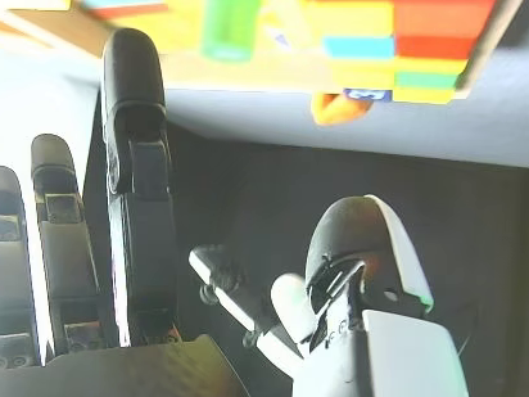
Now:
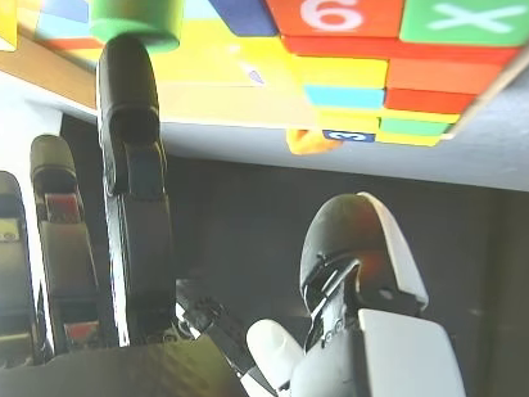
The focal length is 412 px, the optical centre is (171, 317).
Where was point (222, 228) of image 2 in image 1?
[248, 207]
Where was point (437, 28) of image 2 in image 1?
out of view
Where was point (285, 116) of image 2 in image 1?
[307, 76]
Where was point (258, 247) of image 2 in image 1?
[283, 226]
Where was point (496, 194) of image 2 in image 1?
[526, 175]
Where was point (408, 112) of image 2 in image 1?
[418, 64]
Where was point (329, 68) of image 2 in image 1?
[343, 17]
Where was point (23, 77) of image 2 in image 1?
[70, 42]
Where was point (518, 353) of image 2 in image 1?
out of view
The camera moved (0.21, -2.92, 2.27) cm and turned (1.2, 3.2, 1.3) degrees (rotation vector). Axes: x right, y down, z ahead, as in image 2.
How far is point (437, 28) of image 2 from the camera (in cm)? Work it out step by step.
Match in image 1: out of view, so can't triangulate
Estimated depth ≈ 9.1 cm
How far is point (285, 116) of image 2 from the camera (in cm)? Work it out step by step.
Match in image 1: (307, 76)
Lens distortion: too large to triangulate
Estimated depth ≈ 25.1 cm
